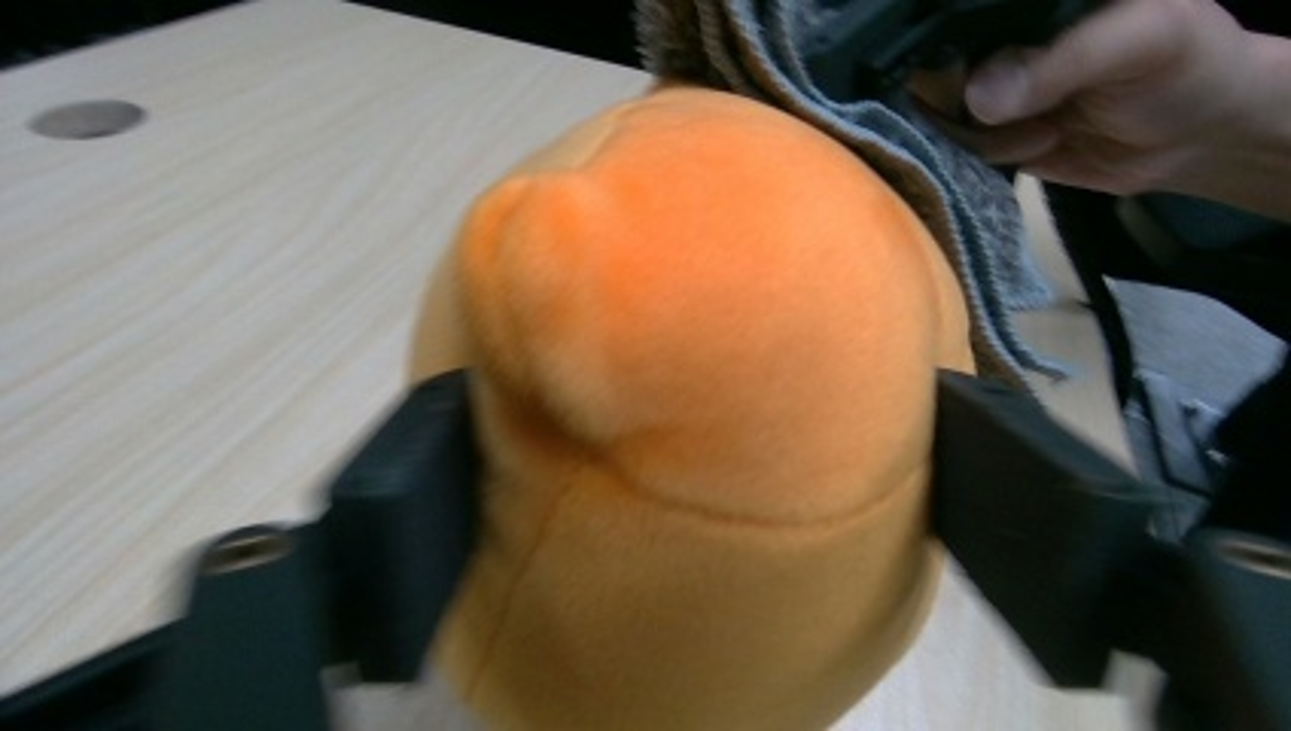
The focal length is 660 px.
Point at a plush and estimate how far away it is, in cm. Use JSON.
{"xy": [701, 296], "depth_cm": 7.5}
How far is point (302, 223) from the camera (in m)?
0.298
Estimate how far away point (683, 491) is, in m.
0.075
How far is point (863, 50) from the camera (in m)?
0.141
